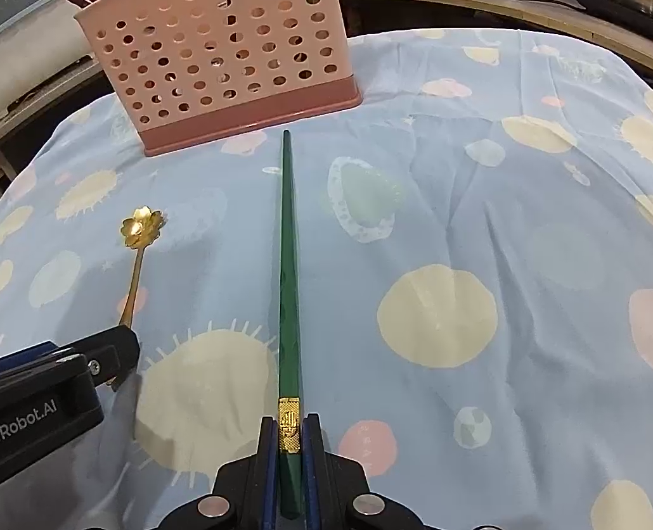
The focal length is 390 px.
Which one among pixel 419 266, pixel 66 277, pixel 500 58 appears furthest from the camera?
pixel 500 58

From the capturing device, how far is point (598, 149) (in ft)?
0.673

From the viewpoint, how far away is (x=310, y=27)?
0.798ft

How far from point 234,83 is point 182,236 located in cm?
13.4

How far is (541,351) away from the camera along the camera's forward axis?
0.417 feet

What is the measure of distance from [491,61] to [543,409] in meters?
0.318

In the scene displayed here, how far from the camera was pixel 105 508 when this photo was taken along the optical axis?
0.109m

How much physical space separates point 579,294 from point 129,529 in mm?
198

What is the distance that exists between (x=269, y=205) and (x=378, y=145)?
8.0cm

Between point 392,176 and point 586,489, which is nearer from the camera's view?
point 586,489

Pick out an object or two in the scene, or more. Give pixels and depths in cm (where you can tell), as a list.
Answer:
- spoon [139,242]: 21.4 cm
- pink perforated utensil basket [219,66]: 25.5 cm
- gold band [290,425]

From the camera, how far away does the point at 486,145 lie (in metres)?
0.219

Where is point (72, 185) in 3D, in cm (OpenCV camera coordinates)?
(-23.2, -8.4, 30.8)

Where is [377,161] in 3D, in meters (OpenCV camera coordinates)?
(0.030, -0.062, 0.226)

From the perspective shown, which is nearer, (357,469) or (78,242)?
(357,469)

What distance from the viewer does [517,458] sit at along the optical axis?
0.104 meters

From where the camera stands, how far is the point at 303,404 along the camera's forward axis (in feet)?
0.429

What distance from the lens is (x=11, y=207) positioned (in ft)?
1.071
